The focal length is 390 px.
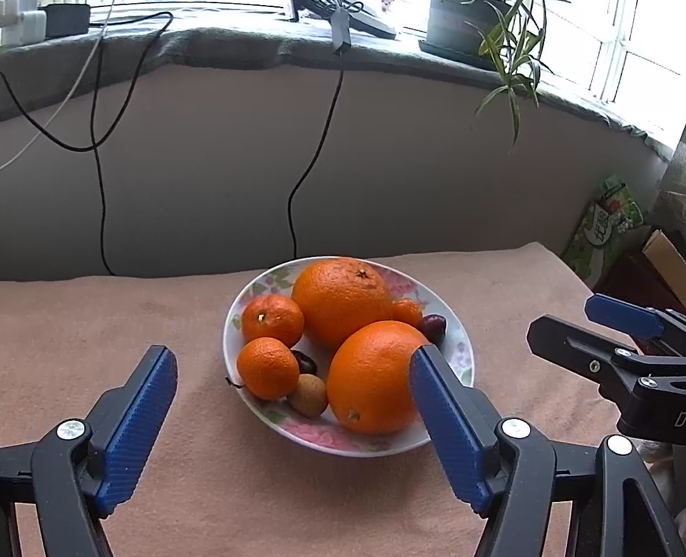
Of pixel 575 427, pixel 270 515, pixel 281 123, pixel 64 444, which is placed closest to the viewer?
pixel 64 444

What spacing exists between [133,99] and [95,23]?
0.487 feet

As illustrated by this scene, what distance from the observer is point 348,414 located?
0.21 meters

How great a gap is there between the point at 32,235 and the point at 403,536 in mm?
491

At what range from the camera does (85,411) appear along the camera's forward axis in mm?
203

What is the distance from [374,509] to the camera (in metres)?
0.20

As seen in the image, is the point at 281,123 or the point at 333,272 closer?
the point at 333,272

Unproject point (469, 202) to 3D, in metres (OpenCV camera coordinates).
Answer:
(0.206, -0.119, 0.597)

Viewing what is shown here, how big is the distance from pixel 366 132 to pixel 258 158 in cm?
13.7

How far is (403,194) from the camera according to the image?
1.750ft

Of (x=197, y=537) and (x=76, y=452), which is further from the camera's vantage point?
(x=197, y=537)

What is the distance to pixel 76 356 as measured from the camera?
230mm

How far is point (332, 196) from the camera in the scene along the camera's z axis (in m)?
0.49

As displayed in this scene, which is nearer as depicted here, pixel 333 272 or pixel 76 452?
pixel 76 452

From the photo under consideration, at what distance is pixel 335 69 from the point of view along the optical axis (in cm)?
38.6

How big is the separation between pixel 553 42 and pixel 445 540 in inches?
74.49

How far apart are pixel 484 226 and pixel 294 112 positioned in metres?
0.40

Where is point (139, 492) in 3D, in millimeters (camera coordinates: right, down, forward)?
(-112, 127, 178)

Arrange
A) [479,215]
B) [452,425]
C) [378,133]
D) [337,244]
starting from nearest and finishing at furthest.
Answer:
[452,425], [378,133], [337,244], [479,215]

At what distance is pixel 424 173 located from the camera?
527 mm

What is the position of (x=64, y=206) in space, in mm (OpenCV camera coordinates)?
(-317, -79, 357)

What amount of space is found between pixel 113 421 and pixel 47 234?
0.43 metres

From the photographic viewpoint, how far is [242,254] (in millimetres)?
494
